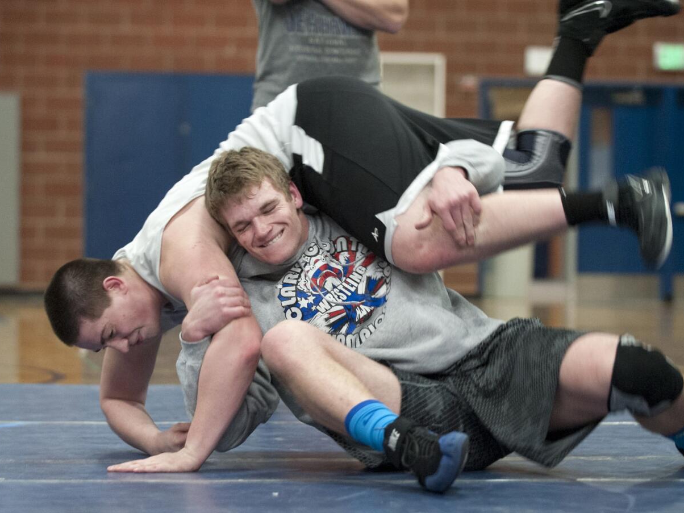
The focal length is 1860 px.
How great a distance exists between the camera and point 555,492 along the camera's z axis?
12.1 ft

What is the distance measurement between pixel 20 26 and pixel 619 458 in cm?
1364

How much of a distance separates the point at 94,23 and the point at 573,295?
5.34 metres

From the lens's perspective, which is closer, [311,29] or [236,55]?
[311,29]

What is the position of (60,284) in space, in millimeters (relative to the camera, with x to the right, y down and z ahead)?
(-648, 64, 4288)

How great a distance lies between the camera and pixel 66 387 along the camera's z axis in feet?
22.6

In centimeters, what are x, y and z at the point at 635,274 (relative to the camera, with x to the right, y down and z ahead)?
(292, 18, 1857)

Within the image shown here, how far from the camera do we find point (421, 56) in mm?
17923

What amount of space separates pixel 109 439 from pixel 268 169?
1058 mm

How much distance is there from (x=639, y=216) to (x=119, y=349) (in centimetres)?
124

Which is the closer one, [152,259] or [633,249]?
[152,259]

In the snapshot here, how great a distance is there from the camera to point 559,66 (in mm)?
5004

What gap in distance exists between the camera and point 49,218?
17.4m

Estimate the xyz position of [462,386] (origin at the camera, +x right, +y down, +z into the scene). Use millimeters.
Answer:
(267, 288, 4141)

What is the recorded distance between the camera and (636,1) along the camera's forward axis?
16.2 ft

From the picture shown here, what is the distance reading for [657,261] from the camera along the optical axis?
389 cm

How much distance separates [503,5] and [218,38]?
9.17ft

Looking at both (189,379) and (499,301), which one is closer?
(189,379)

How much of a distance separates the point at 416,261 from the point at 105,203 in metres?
13.0

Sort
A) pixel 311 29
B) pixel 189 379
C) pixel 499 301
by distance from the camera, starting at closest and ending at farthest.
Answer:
pixel 189 379 < pixel 311 29 < pixel 499 301

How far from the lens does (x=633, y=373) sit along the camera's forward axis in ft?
12.2

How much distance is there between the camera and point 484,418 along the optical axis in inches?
158

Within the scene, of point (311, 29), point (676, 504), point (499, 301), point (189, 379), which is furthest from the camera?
point (499, 301)
